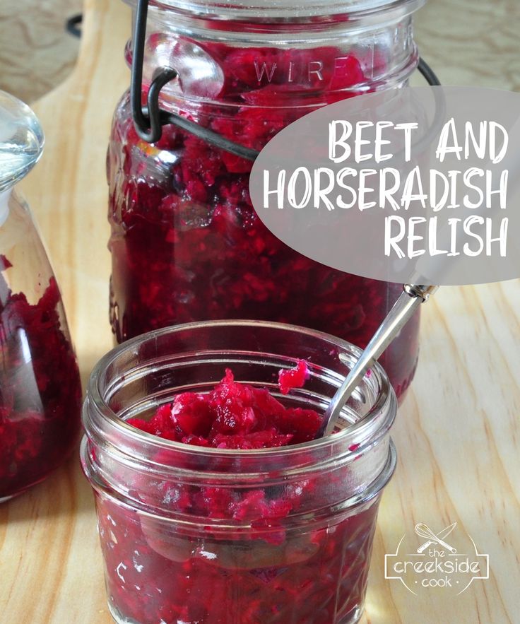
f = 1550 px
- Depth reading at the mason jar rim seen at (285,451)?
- 12.9 inches
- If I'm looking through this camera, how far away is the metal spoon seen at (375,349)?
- 13.9 inches
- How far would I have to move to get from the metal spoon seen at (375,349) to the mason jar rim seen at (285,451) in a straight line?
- 1.6 inches
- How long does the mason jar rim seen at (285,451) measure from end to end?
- 2.7 inches
